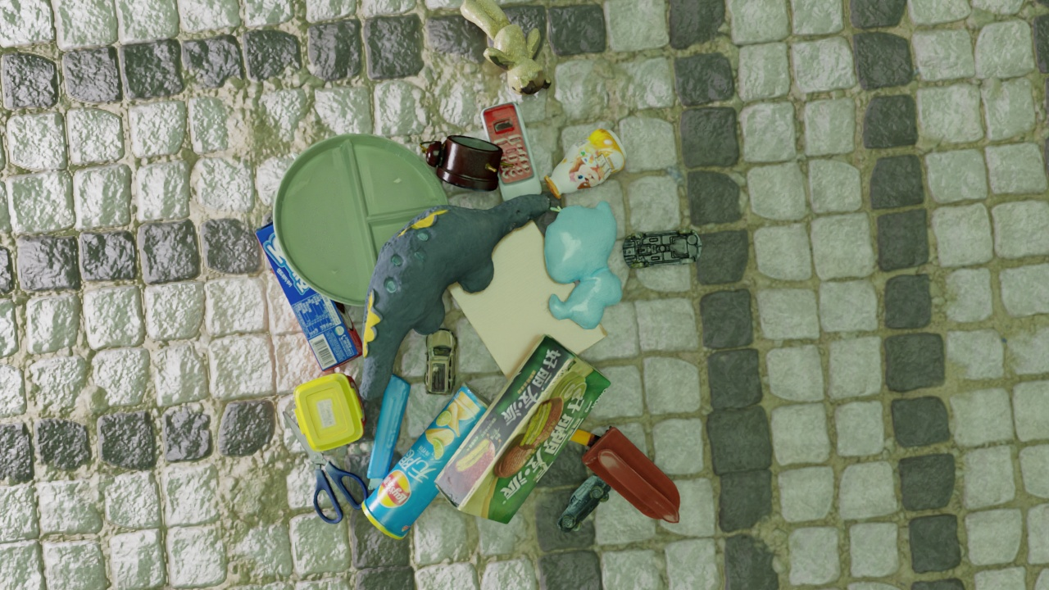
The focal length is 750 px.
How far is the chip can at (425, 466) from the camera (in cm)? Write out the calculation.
Edge pixels: (483, 400), (377, 529)
True size across the view ≈ 22.0 cm
Size in the image = √((483 − 377)² + (529 − 400)²) = 167 px
Depth = focal length × true size / size in the image = 750 × 22.0 / 167 = 98.8 cm
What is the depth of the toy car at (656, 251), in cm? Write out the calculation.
Edge pixels: (622, 252), (701, 244)
True size across the view ≈ 10.8 cm
Size in the image = √((701 − 622)² + (252 − 244)²) = 79 px
Depth = focal length × true size / size in the image = 750 × 10.8 / 79 = 102.5 cm
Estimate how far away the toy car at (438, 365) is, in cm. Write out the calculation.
Edge pixels: (441, 328), (440, 394)
True size across the view ≈ 8.9 cm
Size in the image = √((441 − 440)² + (394 − 328)²) = 66 px
Depth = focal length × true size / size in the image = 750 × 8.9 / 66 = 101.1 cm
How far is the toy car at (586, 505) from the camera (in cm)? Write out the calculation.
Edge pixels: (559, 527), (605, 482)
True size across the view ≈ 8.6 cm
Size in the image = √((605 − 559)² + (527 − 482)²) = 64 px
Depth = focal length × true size / size in the image = 750 × 8.6 / 64 = 100.8 cm
